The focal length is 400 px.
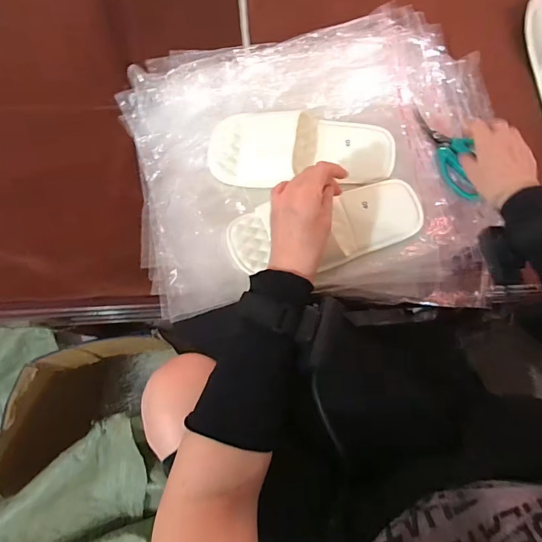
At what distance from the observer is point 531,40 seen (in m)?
0.572

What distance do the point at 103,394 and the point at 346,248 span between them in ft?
3.044

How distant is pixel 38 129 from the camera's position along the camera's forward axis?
2.322 feet

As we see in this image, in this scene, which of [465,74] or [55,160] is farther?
[55,160]

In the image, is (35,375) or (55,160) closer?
(55,160)

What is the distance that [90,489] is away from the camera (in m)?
0.800

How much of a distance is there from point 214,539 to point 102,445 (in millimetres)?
576

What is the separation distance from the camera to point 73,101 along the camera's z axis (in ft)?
2.485

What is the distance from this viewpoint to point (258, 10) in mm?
660

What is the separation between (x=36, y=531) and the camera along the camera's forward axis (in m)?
0.764

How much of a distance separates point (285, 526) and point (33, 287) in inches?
22.73

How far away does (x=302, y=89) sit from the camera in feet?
1.768

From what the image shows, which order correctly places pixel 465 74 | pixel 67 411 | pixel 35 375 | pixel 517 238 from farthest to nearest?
1. pixel 67 411
2. pixel 35 375
3. pixel 465 74
4. pixel 517 238

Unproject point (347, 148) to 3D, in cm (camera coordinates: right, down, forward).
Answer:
(10.6, -17.0, 53.4)

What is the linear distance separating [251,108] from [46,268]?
1.542ft

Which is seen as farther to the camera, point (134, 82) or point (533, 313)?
point (134, 82)

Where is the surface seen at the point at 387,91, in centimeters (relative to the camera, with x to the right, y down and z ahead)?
(16.7, -25.6, 54.2)

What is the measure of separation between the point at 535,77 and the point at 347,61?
296 millimetres

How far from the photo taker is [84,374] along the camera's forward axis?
42.08 inches

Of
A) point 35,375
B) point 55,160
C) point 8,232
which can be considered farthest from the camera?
point 35,375

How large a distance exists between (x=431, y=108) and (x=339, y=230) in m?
0.237

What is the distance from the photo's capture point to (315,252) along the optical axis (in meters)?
0.391

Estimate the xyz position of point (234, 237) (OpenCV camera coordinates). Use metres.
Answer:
(-0.046, -0.043, 0.504)
